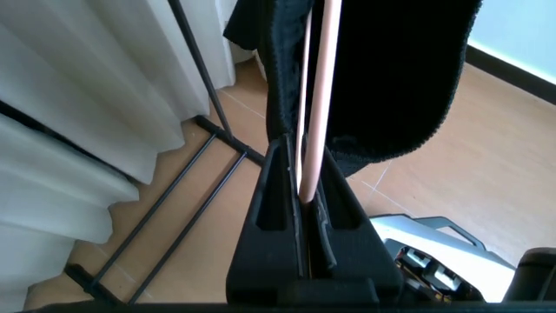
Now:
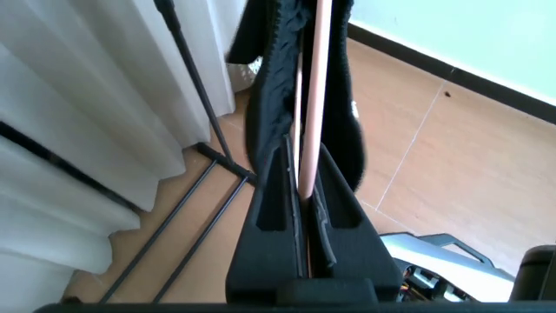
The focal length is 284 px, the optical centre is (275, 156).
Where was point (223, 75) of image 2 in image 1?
[224, 47]
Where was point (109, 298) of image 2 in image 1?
[111, 266]
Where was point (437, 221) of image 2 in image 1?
[433, 202]
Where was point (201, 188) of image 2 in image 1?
[200, 162]
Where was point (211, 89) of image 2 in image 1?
[211, 60]
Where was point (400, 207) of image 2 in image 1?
[398, 187]
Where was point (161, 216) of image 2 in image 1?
[160, 189]
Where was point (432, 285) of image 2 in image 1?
[423, 265]
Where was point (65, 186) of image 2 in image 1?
[62, 160]
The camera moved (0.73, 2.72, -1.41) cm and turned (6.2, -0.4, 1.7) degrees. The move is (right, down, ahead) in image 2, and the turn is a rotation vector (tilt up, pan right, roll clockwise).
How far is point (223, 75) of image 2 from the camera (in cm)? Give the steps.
In image 1: (224, 47)
Lens distortion: small
Without the rotation = (224, 47) rotated by (-6.2, 0.4, -1.7) degrees = (225, 83)
Disparity in y = 83 - 75 = 8 px, too small to triangulate
Estimated depth ≈ 113.3 cm
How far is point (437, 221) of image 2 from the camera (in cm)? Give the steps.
In image 1: (433, 202)
Lens distortion: small
Without the rotation = (433, 202) rotated by (-6.2, 0.4, -1.7) degrees = (441, 230)
Disparity in y = 230 - 221 = 9 px, too small to triangulate
Estimated depth ≈ 111.0 cm
